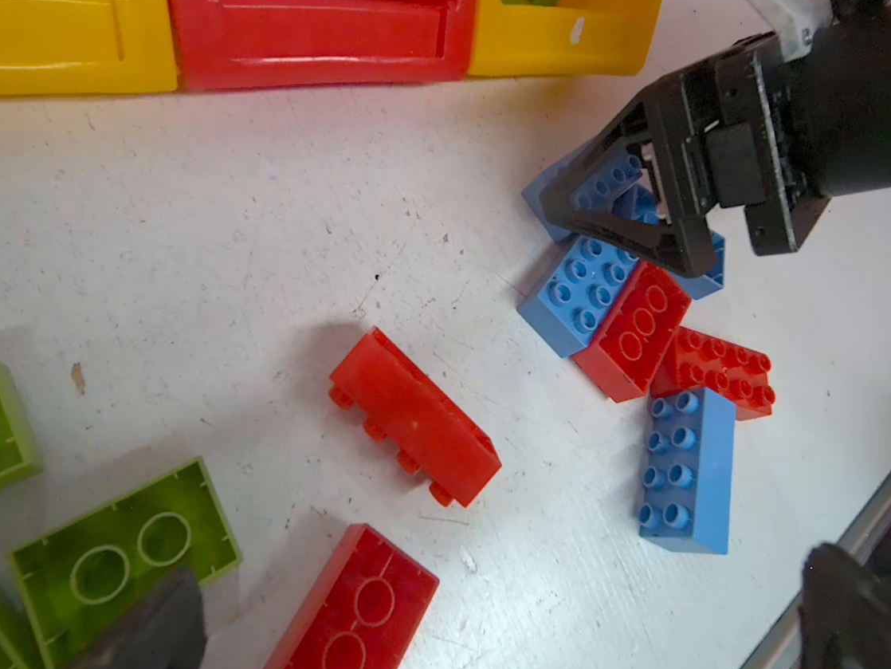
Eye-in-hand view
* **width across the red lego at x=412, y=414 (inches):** 1
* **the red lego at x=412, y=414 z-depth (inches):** 7
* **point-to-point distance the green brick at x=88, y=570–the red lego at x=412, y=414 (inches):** 4
